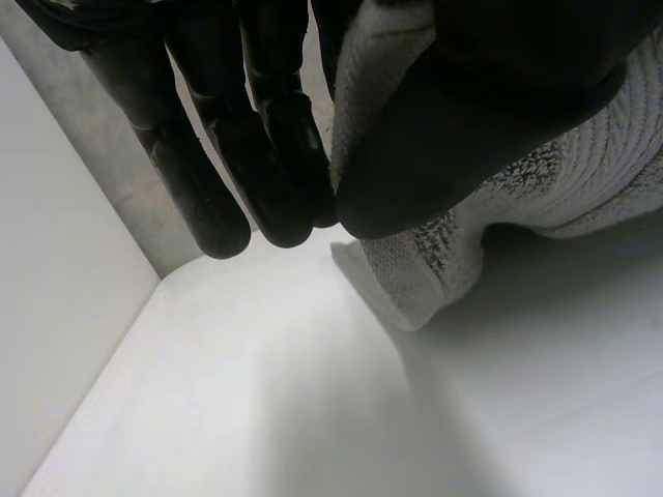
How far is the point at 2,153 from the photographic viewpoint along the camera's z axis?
44.7cm

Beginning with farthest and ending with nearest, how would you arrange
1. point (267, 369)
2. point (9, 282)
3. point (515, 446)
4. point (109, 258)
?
1. point (109, 258)
2. point (9, 282)
3. point (267, 369)
4. point (515, 446)

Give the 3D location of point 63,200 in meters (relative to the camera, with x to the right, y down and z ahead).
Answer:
(-0.343, -0.066, 0.514)

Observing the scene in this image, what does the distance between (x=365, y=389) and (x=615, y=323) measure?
13.4cm

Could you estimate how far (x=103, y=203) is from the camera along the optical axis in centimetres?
60.7

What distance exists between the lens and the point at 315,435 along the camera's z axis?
217 millimetres

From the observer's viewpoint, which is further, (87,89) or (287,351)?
(87,89)

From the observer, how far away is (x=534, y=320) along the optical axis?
0.23 meters

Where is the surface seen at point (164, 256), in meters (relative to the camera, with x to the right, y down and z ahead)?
(-0.282, 0.007, 0.681)

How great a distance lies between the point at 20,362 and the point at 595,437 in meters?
0.42

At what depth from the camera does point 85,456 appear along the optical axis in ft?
0.96

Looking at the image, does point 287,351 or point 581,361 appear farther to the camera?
point 287,351

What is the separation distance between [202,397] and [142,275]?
37.9cm

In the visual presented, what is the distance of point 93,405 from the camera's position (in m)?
0.36

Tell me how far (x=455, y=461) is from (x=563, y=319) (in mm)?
101

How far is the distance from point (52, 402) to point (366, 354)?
298 millimetres

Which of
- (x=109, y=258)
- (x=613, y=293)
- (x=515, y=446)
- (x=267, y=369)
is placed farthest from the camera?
(x=109, y=258)

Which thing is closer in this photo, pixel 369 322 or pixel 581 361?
pixel 581 361

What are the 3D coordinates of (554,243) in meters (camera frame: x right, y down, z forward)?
(0.156, -0.006, 0.283)

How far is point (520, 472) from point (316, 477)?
0.09m

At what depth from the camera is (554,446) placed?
160 millimetres

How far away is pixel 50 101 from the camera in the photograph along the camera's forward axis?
580 mm

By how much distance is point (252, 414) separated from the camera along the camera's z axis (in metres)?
0.25
